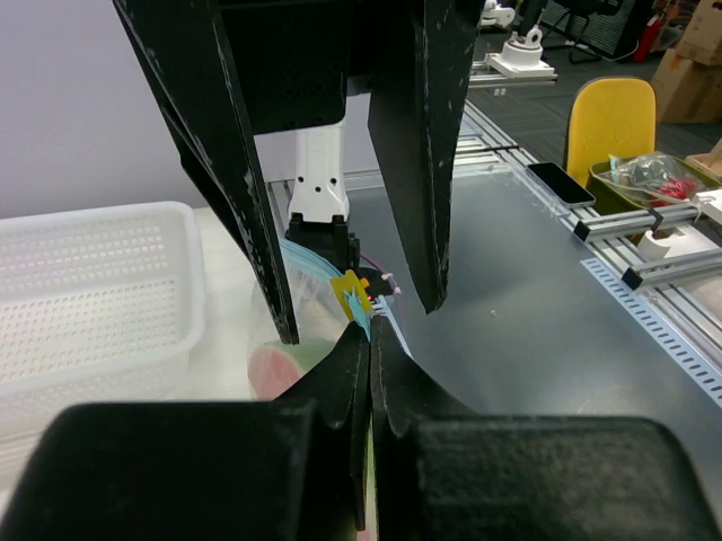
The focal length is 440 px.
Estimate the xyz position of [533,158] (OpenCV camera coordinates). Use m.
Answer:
(0.366, -0.249, 0.967)

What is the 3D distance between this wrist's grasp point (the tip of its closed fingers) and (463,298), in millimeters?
511

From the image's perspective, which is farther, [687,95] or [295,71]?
[687,95]

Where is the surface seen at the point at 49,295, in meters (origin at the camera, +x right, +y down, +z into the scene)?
(-0.424, 0.033, 0.582)

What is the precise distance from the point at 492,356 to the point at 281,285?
49.9cm

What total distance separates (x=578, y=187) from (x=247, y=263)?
65.3 centimetres

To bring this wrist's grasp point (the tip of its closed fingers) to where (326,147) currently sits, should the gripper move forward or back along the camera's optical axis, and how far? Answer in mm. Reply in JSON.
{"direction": "forward", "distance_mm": 328}

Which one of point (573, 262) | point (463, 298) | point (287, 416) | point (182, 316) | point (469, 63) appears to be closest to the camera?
point (287, 416)

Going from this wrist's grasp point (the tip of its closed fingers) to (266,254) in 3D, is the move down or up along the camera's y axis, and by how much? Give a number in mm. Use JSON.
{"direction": "up", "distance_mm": 24}

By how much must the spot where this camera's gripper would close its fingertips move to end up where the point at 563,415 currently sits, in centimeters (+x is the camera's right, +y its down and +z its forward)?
(22.8, 14.9, 36.1)

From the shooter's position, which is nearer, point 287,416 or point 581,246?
point 287,416

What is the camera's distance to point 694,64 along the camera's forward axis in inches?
122.28

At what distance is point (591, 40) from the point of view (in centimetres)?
427.7

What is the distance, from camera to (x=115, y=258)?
59.3 centimetres

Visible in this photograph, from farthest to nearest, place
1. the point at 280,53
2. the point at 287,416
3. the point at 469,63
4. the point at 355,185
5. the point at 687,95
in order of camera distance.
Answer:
the point at 687,95, the point at 355,185, the point at 280,53, the point at 469,63, the point at 287,416

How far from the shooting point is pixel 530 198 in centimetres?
84.9

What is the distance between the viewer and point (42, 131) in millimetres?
639

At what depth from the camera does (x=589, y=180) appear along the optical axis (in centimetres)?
136.5

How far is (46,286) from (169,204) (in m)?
0.198

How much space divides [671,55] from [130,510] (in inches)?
168.20

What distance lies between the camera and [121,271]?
0.603 meters

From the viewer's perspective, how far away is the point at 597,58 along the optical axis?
4.210 metres

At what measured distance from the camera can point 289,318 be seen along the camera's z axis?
0.122 m

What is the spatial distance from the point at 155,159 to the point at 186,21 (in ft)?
2.329

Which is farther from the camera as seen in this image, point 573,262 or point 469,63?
point 573,262

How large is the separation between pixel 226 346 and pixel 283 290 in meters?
0.467

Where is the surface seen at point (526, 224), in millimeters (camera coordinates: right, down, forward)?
(285, -83, 786)
